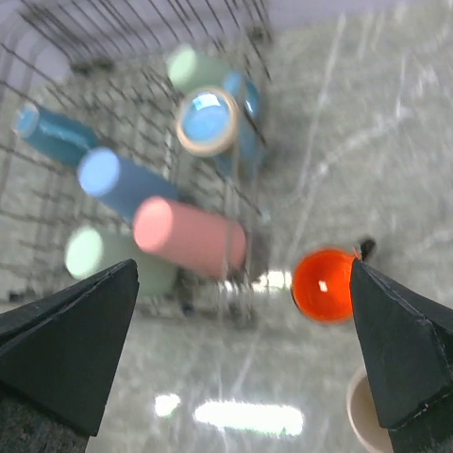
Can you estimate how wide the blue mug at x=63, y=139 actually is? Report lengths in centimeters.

7.1 centimeters, roughly.

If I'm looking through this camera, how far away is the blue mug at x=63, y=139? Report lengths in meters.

Looks like 0.586 meters.

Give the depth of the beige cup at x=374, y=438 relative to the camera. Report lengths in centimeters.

The camera is 35.1 centimeters from the beige cup at x=374, y=438.

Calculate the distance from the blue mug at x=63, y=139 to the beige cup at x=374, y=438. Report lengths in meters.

My estimate is 0.588 meters.

